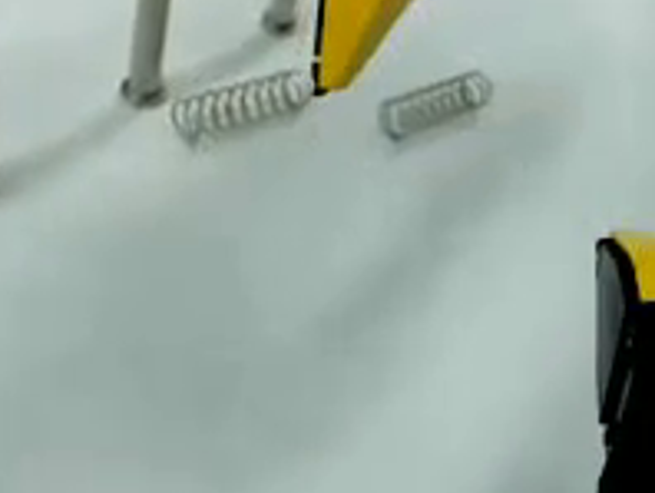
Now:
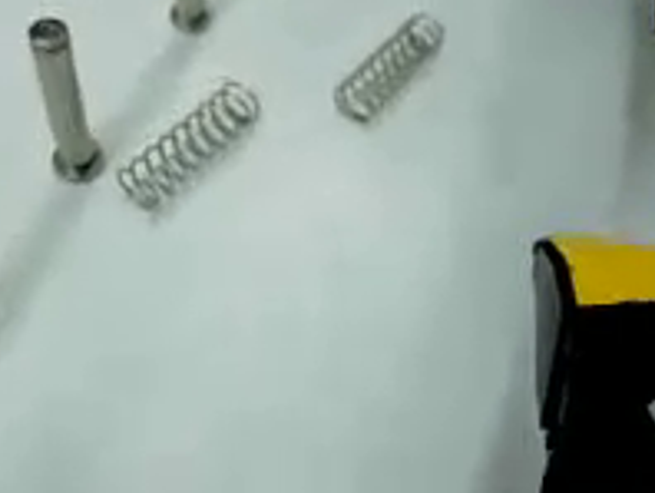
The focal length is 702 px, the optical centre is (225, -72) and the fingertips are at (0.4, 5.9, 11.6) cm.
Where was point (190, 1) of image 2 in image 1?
[282, 7]
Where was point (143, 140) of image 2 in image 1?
[205, 87]
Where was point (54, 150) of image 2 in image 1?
[125, 77]
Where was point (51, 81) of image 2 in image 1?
out of view
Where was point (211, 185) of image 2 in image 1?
[250, 146]
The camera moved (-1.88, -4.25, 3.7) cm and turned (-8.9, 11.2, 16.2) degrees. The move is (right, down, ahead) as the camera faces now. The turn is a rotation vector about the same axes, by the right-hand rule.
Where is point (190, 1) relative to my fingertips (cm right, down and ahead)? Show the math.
Match in image 1: (282, 7)
Lens distortion: small
With the camera's turn undone = (282, 7) rotated by (8.9, -11.2, -16.2) degrees = (150, -101)
Shift in y = -101 − 1 = -102 px
Pixels from centre = -101 − (-72) = -29 px
Depth = (focal length × move down − pixels from centre × move ahead) / shift = (702 × (-4.25) − (-29) × 3.7) / (-102) = (-2983.5 − (-107.3)) / (-102) = -2876.2 / (-102) = 28.2 cm
Right of the camera = (x − centre x) × depth / focal length = (190 − 225) × 28.2 / 702 = -1.4 cm
Down from the camera = (y − centre y) × depth / focal length = (1 − (-72)) × 28.2 / 702 = 2.9 cm
Offset = (right, down, depth) − fingertips = (-1.4, 2.9, 28.2) − (0.4, 5.9, 11.6) = (-1.8, -3.0, 16.6) cm
Is that point where the fingertips would close? no
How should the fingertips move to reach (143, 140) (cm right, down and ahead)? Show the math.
Match in image 1: (205, 87)
Lens distortion: small
With the camera's turn undone = (205, 87) rotated by (8.9, -11.2, -16.2) degrees = (99, -3)
Shift in y = -3 − 140 = -143 px
Pixels from centre = -3 − (-72) = 69 px
Depth = (focal length × move down − pixels from centre × move ahead) / shift = (702 × (-4.25) − 69 × 3.7) / (-143) = (-2983.5 − 255.3) / (-143) = -3238.8 / (-143) = 22.6 cm
Right of the camera ≈ -2.8 cm
Down from the camera ≈ 7.1 cm
Offset = (right, down, depth) − fingertips = (-2.8, 7.1, 22.6) − (0.4, 5.9, 11.6) = (-3.2, 1.2, 11.0) cm
Is that point where the fingertips would close? no
